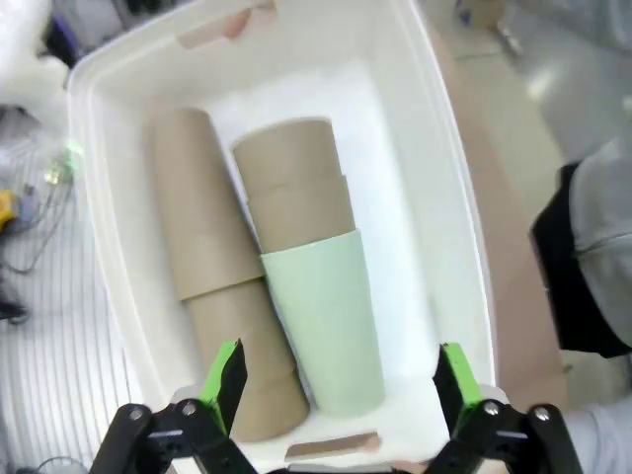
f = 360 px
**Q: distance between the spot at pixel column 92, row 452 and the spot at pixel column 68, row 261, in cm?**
approx. 40.3 cm

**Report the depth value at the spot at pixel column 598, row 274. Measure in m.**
approx. 0.468 m

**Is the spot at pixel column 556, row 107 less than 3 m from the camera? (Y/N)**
Y

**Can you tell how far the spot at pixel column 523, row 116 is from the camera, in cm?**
approx. 162.8 cm

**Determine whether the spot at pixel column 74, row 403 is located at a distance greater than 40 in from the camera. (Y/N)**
N

